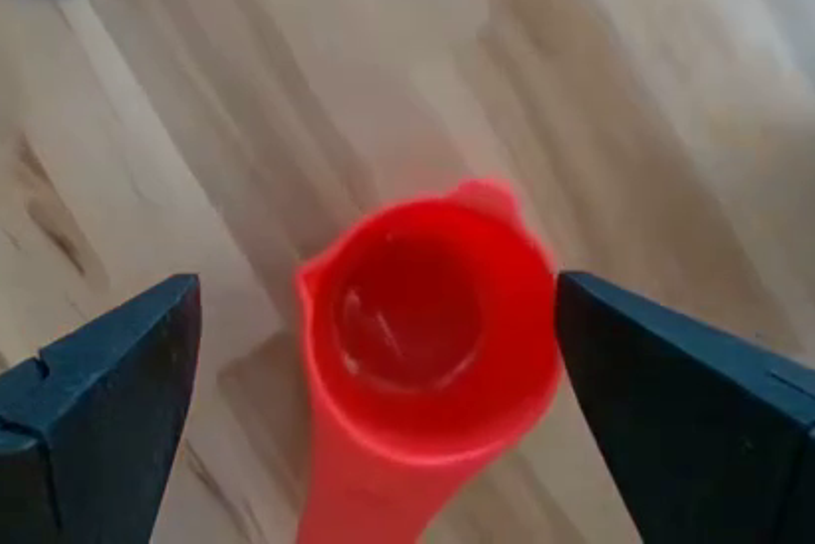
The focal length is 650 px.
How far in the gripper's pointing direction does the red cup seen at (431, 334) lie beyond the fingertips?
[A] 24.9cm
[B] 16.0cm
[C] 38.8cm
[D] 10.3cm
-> [D]
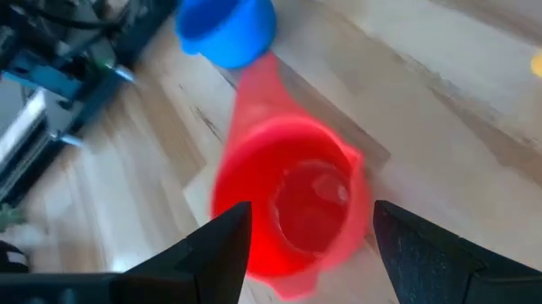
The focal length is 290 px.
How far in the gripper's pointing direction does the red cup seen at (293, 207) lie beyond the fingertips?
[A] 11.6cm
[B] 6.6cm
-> [B]
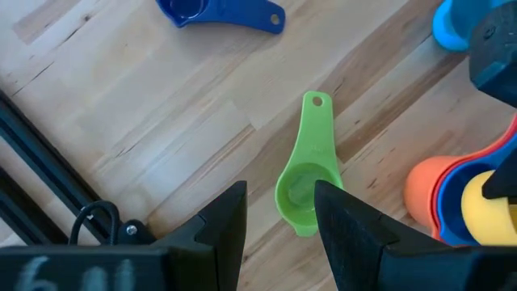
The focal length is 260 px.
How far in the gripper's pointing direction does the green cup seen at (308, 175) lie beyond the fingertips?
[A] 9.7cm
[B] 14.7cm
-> [B]
